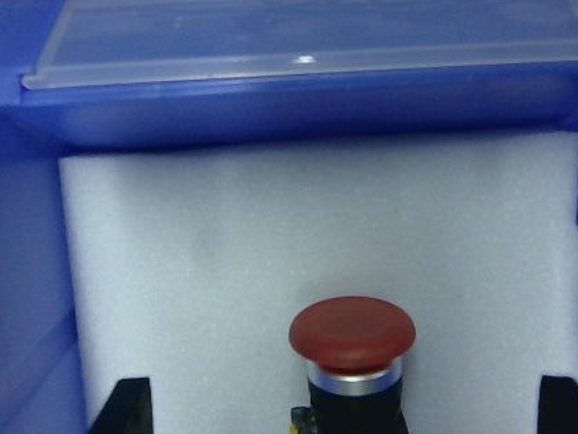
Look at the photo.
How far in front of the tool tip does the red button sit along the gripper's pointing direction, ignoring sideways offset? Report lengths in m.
0.024 m
